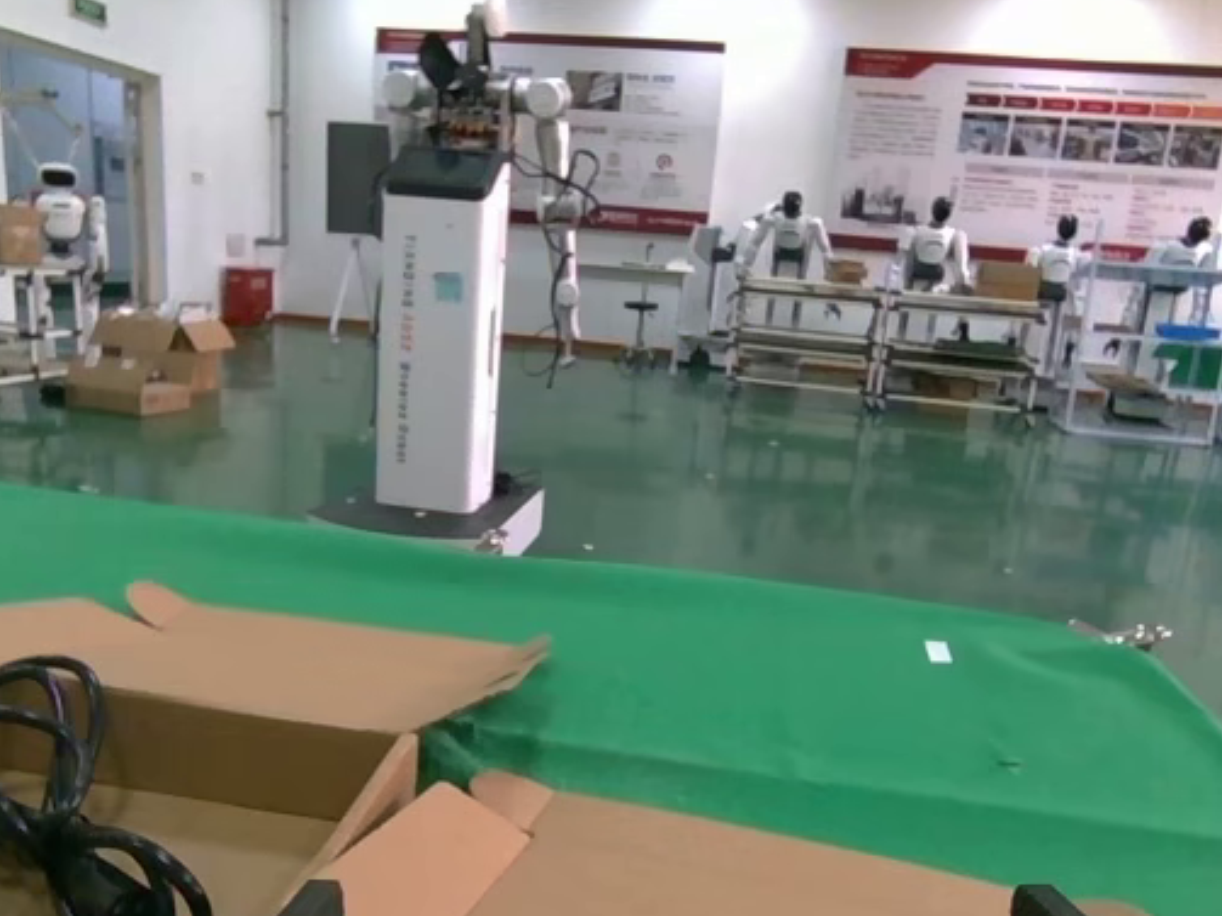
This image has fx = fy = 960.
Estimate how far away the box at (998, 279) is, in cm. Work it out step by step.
Actual size ≈ 37.5 cm
Edges: (977, 277), (1037, 284)
Size in pixels = sqrt((1037 - 977)^2 + (284 - 277)^2) = 60 px
Distance = focal length * actual size / size in pixels = 960 * 37.5 / 60 = 600.0 cm
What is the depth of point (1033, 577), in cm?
332.2
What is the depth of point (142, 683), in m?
0.48
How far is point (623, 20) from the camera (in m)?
6.49
